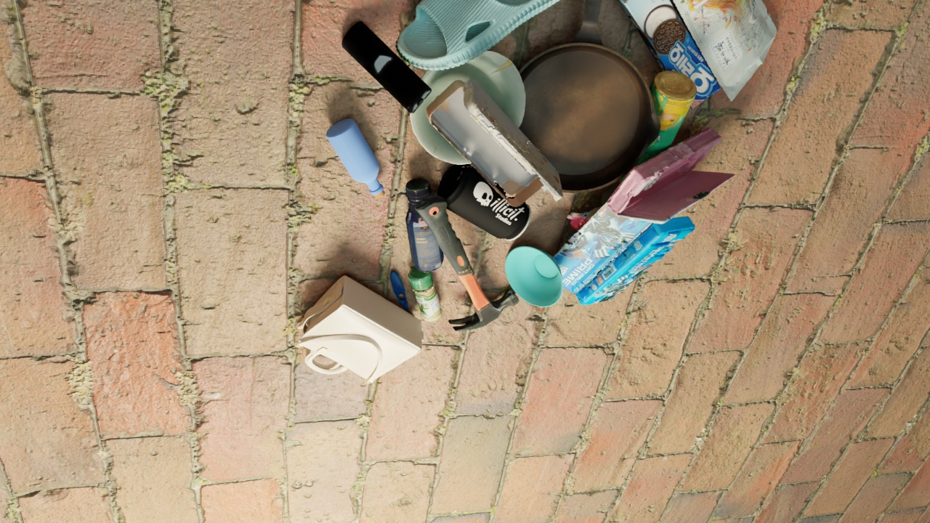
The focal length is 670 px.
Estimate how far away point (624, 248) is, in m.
1.140
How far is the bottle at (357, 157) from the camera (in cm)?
101.8
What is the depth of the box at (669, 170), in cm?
107.0
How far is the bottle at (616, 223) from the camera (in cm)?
117.8
